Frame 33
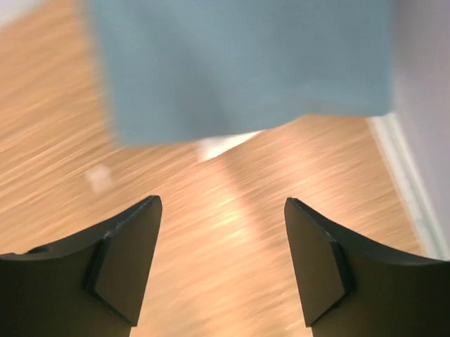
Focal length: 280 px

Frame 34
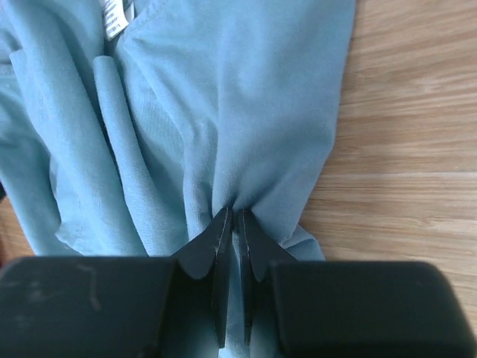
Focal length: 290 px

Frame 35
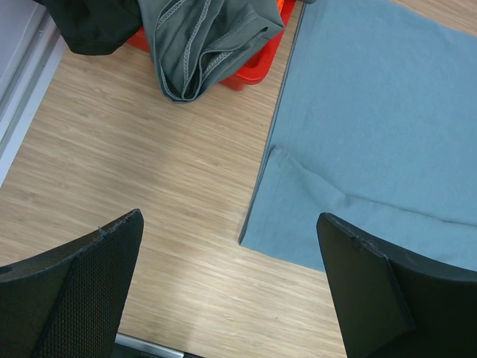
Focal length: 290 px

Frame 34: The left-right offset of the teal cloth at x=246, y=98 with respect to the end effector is 0.2 inches to the right.
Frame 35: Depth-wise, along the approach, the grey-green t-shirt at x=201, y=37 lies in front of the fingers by 7.4 inches.
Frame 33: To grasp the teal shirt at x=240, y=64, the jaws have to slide right.
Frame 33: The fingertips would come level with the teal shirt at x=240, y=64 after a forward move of 6.6 inches.
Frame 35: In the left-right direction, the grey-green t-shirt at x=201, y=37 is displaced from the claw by 1.2 inches to the left.
